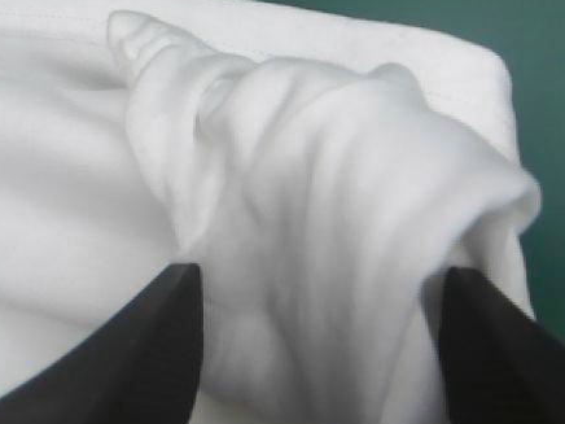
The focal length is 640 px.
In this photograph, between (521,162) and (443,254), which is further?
(521,162)

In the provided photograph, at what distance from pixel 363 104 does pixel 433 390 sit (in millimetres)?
56

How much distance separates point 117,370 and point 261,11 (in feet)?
0.376

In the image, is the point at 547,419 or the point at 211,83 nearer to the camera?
the point at 547,419

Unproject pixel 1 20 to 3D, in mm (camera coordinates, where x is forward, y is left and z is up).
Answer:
(182, 79, 54)

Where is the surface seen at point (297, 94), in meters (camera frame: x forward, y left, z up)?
(0.132, -0.003, 0.025)

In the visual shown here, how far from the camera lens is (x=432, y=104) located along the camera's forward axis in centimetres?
15.5

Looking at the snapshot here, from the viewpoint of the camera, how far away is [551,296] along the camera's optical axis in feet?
0.554

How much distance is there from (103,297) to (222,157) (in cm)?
5.4

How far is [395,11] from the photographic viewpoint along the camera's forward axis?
0.170 m

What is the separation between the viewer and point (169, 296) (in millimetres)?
106

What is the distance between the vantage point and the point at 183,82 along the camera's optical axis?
14.7cm

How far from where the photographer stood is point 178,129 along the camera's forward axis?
143 mm

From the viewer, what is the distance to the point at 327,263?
12.7 cm

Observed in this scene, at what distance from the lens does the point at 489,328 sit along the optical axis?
9.6 centimetres

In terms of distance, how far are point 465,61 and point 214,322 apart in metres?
0.088

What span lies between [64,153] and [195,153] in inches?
1.66

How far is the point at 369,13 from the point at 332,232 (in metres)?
0.076

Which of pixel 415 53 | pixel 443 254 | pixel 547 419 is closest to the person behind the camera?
pixel 547 419

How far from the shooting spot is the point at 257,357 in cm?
14.2

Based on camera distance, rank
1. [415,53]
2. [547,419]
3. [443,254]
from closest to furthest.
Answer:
1. [547,419]
2. [443,254]
3. [415,53]

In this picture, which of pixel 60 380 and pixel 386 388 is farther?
pixel 386 388

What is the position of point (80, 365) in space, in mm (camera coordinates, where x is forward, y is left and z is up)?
(87, 26, -19)
